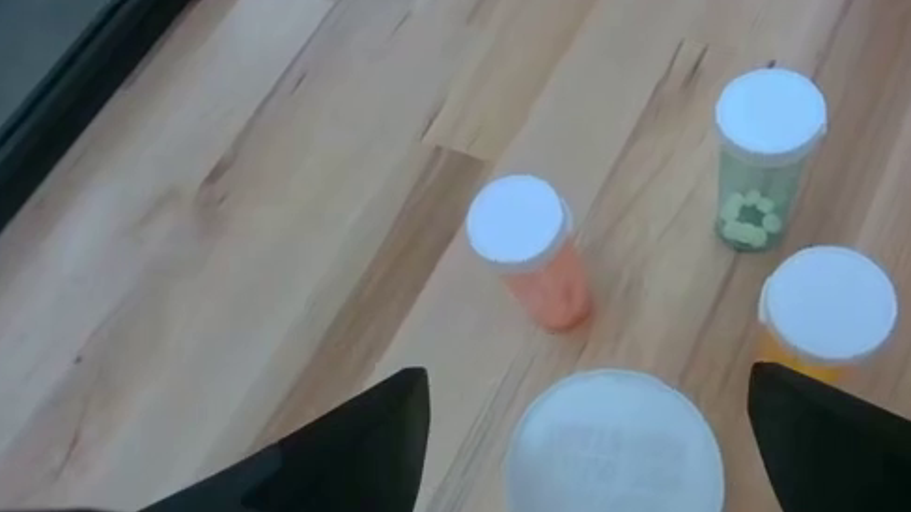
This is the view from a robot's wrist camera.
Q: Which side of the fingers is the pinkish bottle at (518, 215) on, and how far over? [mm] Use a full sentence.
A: The left-right offset of the pinkish bottle at (518, 215) with respect to the end effector is 13 mm to the left.
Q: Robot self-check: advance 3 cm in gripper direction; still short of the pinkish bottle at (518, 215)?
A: Yes
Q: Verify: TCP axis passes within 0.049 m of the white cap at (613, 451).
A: Yes
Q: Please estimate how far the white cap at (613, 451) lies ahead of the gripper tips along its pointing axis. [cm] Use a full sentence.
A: The approach depth from the fingertips to the white cap at (613, 451) is about 1.0 cm.
